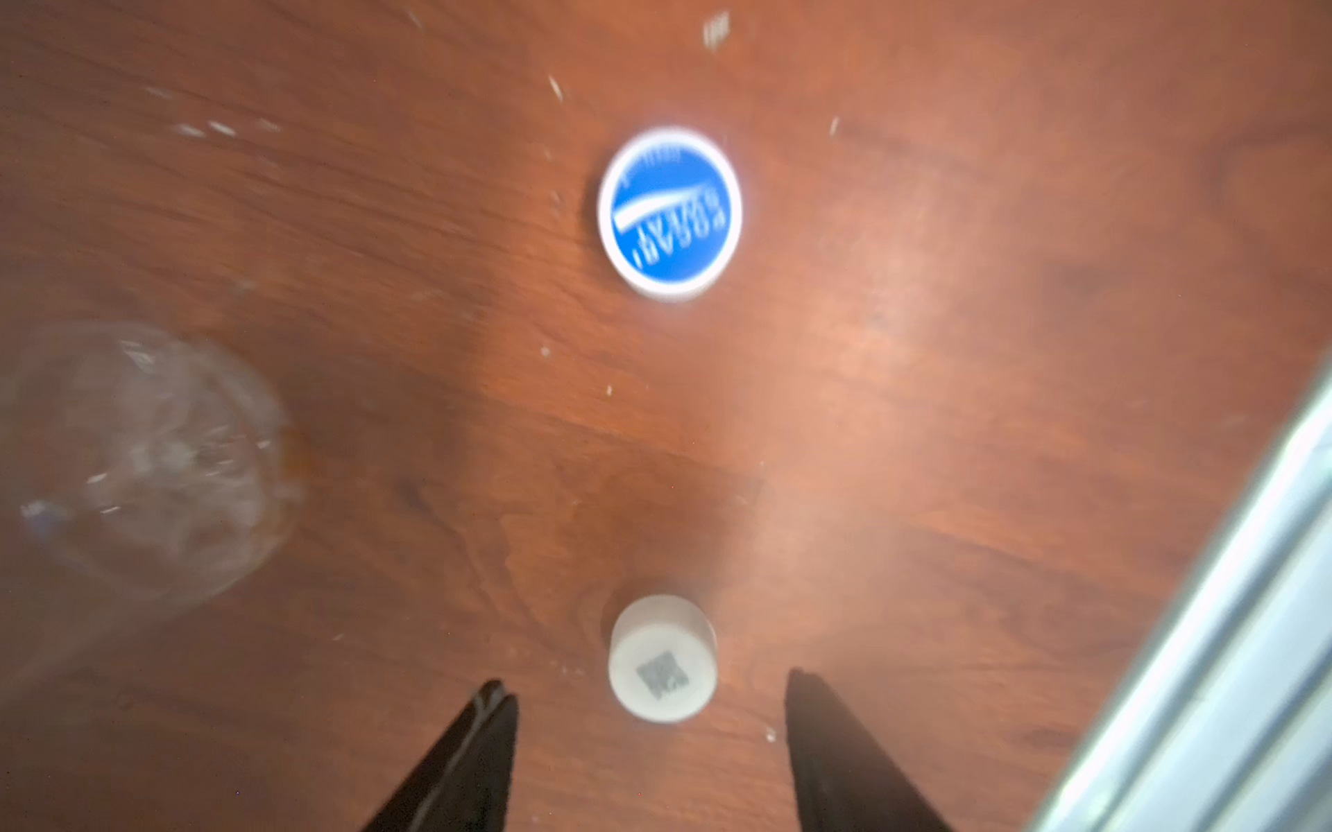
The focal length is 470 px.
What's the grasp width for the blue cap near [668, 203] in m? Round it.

The blue cap near [668, 203] has a width of 0.03 metres.

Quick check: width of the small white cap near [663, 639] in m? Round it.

The span of the small white cap near [663, 639] from edge to edge is 0.03 metres.

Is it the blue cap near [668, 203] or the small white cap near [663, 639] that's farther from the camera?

Of the blue cap near [668, 203] and the small white cap near [663, 639], the camera is farther from the small white cap.

